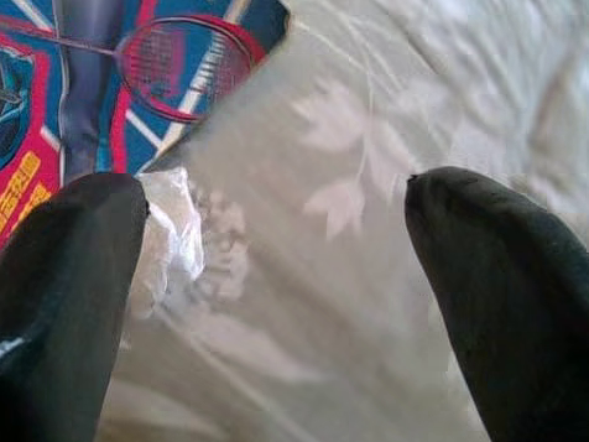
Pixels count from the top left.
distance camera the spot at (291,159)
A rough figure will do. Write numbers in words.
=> Eight inches.
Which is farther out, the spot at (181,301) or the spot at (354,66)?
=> The spot at (354,66).
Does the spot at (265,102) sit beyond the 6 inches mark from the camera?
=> Yes.
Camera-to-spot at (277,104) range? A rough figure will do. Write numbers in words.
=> Eight inches.
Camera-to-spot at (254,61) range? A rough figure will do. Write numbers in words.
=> Seven inches.
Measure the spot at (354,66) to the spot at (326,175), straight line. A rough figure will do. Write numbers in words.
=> Two inches.
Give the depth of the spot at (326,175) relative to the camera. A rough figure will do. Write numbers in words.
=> Eight inches.
